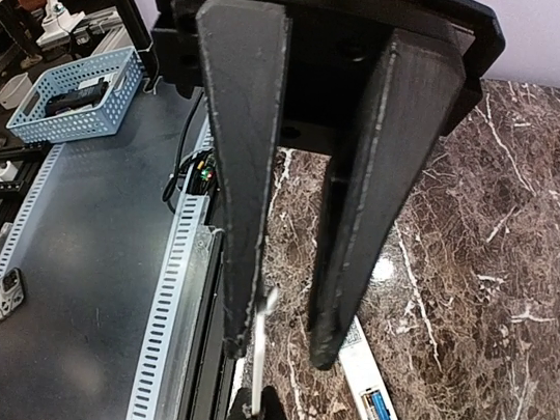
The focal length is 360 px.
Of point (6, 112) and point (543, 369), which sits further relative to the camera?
point (6, 112)

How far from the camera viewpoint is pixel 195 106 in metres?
0.646

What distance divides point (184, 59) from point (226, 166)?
4.7 cm

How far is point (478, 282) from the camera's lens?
402 mm

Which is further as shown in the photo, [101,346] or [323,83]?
[101,346]

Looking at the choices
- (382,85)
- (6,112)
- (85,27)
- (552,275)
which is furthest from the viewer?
(6,112)

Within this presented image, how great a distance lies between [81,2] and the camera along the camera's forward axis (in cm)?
99.0

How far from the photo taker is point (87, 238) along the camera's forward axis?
1.693 ft

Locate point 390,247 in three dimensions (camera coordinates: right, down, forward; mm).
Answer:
(144, 48, 447)

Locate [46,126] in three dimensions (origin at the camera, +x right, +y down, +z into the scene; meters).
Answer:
(-0.492, -0.183, 0.625)

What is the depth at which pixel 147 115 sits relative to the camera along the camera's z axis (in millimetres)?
661

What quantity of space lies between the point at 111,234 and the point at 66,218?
0.116 meters

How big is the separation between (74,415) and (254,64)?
19.66 inches

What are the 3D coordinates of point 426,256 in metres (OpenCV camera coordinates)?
(0.191, 0.059, 0.433)

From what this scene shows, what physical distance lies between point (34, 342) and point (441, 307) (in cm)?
57.8

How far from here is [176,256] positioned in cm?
47.6

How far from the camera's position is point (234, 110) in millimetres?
70

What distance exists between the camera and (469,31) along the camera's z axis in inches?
3.34

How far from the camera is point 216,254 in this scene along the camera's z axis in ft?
1.545

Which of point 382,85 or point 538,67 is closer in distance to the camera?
point 382,85

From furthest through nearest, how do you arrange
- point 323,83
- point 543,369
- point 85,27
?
1. point 85,27
2. point 543,369
3. point 323,83

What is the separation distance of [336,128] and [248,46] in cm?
5.0

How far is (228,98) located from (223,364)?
38.6 centimetres
